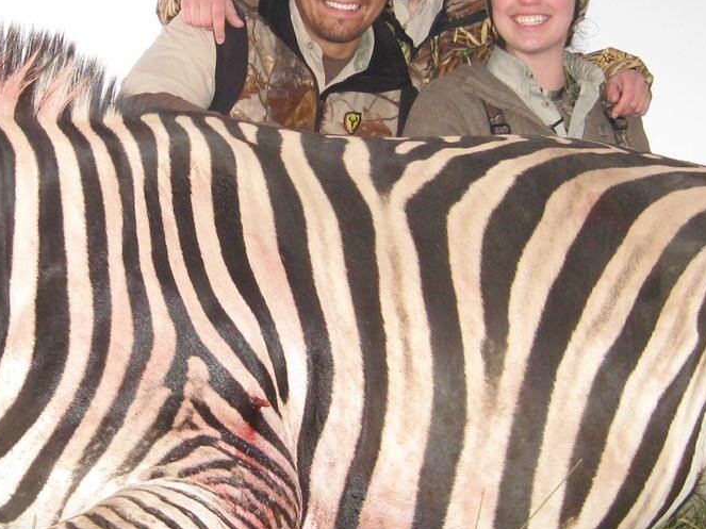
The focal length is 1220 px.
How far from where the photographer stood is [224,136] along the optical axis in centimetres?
335

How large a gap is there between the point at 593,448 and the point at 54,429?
1.45 meters

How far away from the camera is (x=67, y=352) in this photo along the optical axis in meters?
2.81

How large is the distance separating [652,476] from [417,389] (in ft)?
2.41

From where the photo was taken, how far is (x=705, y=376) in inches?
138

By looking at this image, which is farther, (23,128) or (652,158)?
(652,158)

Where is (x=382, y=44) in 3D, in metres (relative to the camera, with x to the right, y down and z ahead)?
(0.14, -1.07, 5.93)

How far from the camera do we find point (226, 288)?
9.97ft

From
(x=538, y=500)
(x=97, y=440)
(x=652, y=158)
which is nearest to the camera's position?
(x=97, y=440)

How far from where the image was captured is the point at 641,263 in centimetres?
355

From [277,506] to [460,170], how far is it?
120 centimetres

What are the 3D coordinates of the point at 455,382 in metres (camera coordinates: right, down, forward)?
(0.26, 0.31, 3.26)

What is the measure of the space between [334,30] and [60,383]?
3133mm

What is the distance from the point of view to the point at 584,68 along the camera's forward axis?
19.6 feet

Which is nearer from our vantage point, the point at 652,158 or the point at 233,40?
the point at 652,158

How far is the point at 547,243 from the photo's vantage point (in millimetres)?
3498

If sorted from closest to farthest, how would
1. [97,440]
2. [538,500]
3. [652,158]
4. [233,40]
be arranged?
[97,440] < [538,500] < [652,158] < [233,40]

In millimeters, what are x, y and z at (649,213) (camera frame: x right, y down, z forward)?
(844, -151, 3648)

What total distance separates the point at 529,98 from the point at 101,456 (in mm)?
3272

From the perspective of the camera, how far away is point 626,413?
3422 millimetres

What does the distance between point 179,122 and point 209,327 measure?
26.6 inches

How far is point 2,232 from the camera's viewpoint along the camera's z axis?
283 cm

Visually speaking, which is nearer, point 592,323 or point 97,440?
point 97,440
